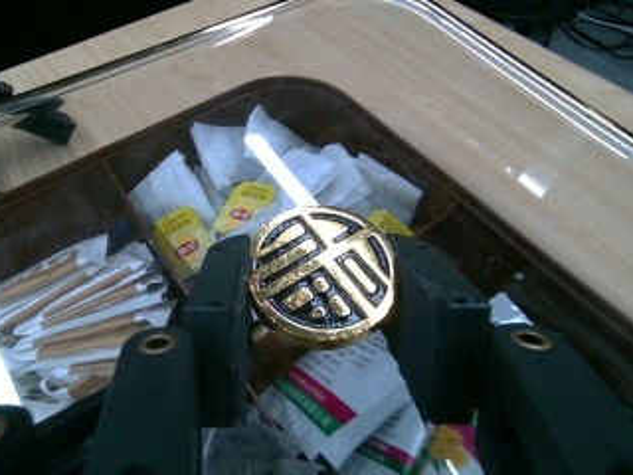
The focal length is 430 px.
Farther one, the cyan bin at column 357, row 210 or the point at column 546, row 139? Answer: I can't answer that: there isn't a cyan bin in the photo.
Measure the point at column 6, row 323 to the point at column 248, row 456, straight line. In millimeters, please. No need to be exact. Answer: ~126 mm
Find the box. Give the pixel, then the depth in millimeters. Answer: column 430, row 183, 212 mm
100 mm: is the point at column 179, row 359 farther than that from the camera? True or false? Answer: false
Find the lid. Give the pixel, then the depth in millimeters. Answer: column 493, row 90, 343 mm
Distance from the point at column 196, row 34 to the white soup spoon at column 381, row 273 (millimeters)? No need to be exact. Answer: I'd need a view that shows the white soup spoon, and this one doesn't.
